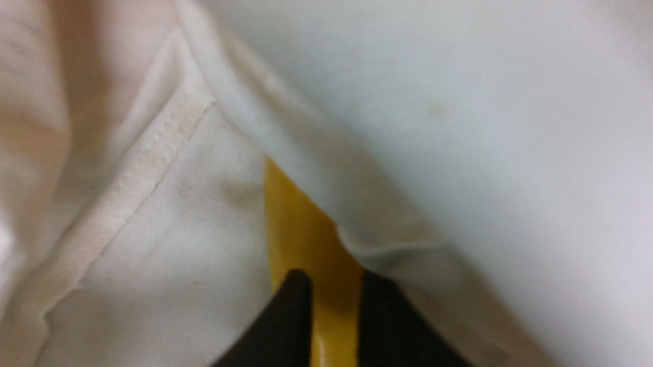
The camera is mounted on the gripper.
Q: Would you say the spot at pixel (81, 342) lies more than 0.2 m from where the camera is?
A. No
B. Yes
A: A
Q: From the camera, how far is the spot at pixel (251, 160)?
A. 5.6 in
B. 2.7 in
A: A
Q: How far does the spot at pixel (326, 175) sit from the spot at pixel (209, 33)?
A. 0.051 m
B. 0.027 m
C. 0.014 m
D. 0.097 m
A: A
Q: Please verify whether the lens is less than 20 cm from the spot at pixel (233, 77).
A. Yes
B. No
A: A
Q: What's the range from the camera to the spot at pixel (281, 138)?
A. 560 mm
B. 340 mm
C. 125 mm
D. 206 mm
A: C
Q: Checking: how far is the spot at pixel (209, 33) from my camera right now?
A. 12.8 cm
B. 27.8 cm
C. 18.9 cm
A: A
